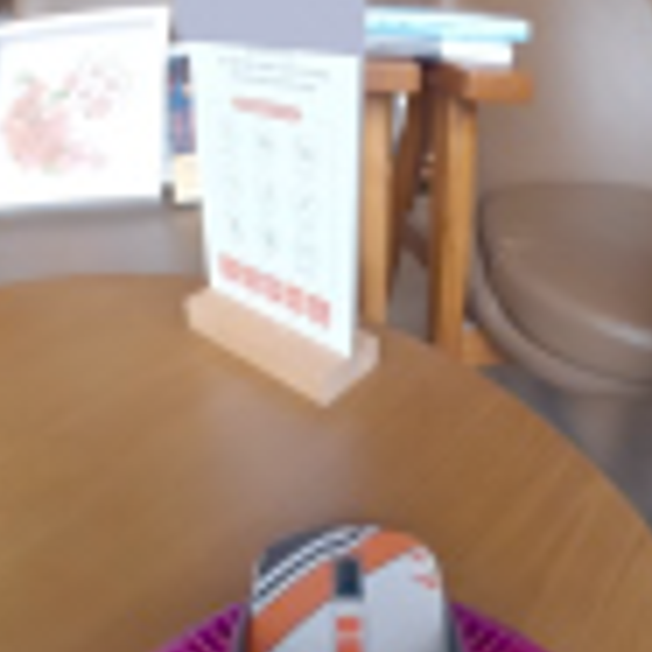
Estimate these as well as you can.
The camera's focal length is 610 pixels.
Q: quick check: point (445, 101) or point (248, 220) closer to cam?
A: Point (248, 220).
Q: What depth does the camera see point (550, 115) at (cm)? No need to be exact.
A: 83 cm.
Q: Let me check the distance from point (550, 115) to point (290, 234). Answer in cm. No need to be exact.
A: 70 cm.
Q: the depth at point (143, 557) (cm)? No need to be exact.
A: 22 cm.
